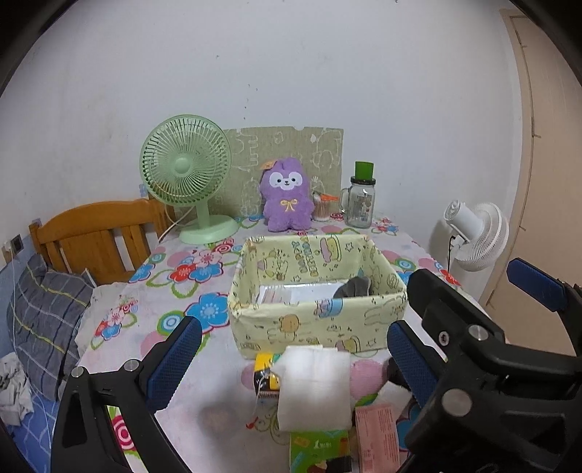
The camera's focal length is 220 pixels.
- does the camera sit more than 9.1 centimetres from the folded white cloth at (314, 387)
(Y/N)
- Y.
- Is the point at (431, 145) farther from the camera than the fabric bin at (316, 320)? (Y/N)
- Y.
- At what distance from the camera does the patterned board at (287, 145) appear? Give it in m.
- 0.616 metres.
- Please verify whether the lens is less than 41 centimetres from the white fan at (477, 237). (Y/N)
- N.
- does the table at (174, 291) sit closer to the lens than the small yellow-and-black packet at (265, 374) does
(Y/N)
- N.
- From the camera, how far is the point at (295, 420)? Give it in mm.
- 162 millimetres.
